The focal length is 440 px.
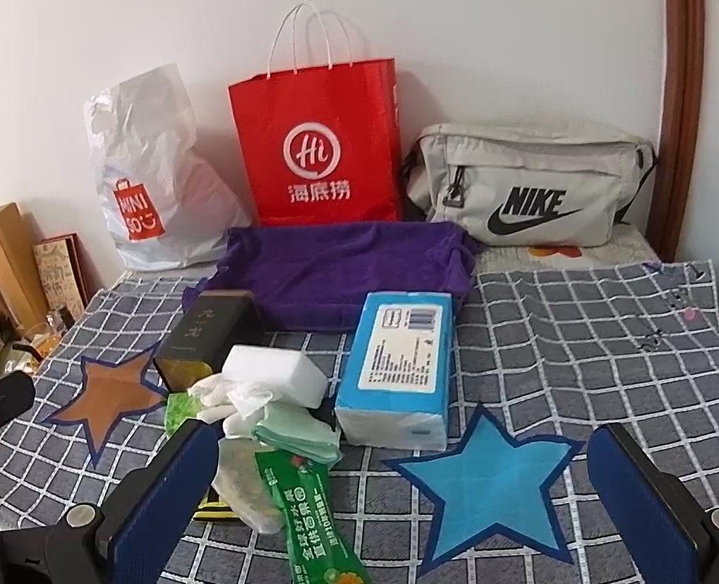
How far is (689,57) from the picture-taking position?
48.5 cm

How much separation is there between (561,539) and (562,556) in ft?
0.049

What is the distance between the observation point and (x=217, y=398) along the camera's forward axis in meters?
0.365

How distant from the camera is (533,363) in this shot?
0.414 metres

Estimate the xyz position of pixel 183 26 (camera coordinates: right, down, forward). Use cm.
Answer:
(-32.5, -46.7, 62.2)

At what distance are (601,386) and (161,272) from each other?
66.9 centimetres

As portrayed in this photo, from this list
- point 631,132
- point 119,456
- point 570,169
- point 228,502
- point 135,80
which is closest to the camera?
point 228,502

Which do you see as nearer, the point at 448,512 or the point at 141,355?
the point at 448,512

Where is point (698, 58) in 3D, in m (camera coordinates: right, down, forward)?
(0.539, -0.391, 0.470)

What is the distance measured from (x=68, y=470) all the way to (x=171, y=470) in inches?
16.83

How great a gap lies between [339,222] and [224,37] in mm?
391

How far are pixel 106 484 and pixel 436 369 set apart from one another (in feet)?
1.140

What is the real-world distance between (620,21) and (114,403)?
92.9cm

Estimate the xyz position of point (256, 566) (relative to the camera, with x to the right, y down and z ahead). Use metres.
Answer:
(-0.086, 0.212, 0.285)

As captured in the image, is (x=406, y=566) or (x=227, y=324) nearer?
(x=406, y=566)

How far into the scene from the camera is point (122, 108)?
0.509 m

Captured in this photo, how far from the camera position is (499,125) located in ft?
2.181

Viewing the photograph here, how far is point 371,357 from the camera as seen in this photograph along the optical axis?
0.384 metres

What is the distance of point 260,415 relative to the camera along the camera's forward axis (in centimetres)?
32.5

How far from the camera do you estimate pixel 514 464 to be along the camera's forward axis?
12.72 inches

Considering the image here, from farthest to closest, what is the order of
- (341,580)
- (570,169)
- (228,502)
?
(570,169), (228,502), (341,580)

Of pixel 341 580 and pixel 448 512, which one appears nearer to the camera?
pixel 341 580

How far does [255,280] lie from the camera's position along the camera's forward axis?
62.3 cm
